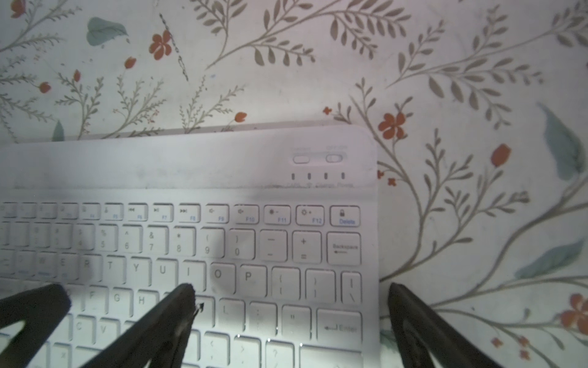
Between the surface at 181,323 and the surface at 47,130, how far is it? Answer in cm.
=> Around 15.8 cm.
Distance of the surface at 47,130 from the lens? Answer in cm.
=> Around 14.0 cm.
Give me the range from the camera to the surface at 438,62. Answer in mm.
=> Around 99 mm.
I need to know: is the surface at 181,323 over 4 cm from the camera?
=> Yep.
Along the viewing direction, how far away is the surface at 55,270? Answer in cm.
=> Around 12.8 cm.
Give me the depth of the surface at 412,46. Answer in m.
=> Around 0.101 m.
